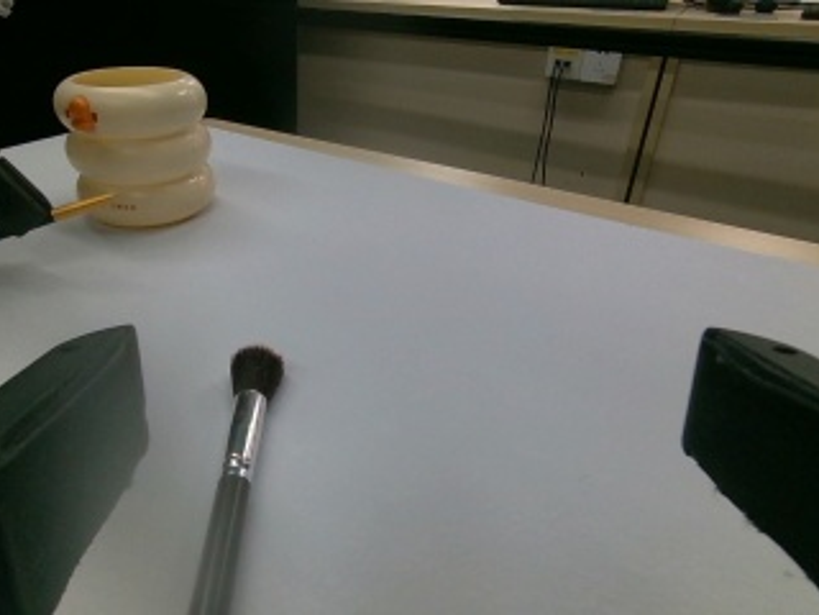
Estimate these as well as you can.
Input: What's the grasp width for the cream holder at column 126, row 108? Give it in centimetres.
Output: 9.7 cm
Input: Estimate depth: the cream holder at column 126, row 108. Give it in centimetres.
Output: 35.8 cm
Input: The makeup brush at column 257, row 362 is how far from the camera? Give it in centimetres.
Output: 25.2 cm
